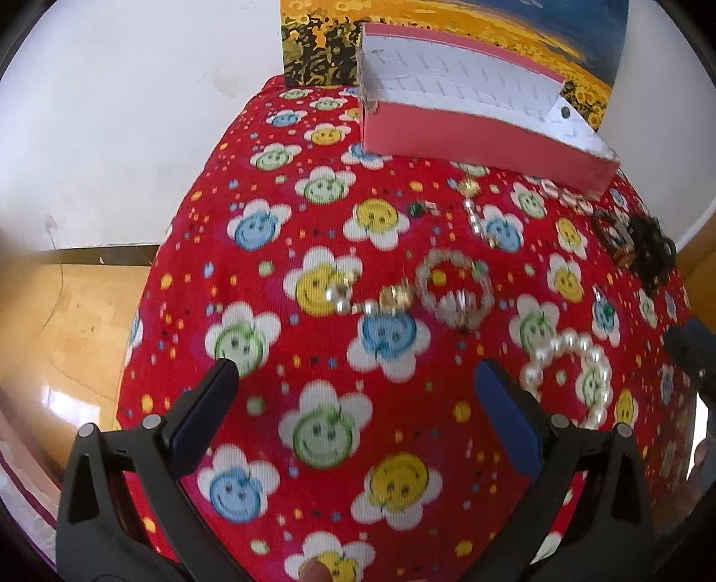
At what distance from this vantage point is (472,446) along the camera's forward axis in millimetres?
103

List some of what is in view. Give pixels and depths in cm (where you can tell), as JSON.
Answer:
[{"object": "white pearl bracelet", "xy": [568, 381]}, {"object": "clear beaded bracelet", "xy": [454, 289]}, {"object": "open pink box", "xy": [475, 134], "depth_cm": 16.9}, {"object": "red smiley-flower cloth", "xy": [331, 358], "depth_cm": 12.5}]

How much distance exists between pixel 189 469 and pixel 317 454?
57 millimetres

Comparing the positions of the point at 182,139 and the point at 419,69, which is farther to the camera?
the point at 182,139

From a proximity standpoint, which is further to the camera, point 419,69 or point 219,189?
point 419,69

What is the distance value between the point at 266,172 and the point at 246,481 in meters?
0.196

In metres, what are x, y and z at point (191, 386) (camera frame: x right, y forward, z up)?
(-0.081, 0.114, -0.050)

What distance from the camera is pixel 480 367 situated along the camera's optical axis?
0.100m

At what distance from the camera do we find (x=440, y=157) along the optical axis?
19.4 cm

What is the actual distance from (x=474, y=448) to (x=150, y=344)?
0.179 m

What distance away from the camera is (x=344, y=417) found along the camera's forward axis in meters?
0.112

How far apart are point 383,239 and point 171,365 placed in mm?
139

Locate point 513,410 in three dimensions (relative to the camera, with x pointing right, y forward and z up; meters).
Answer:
(0.051, 0.071, -0.040)

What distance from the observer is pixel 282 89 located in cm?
27.7

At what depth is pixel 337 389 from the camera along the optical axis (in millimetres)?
118

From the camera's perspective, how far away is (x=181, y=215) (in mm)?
165

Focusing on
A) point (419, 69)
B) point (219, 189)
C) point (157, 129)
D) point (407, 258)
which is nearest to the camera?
point (407, 258)

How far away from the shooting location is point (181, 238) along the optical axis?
0.508 feet
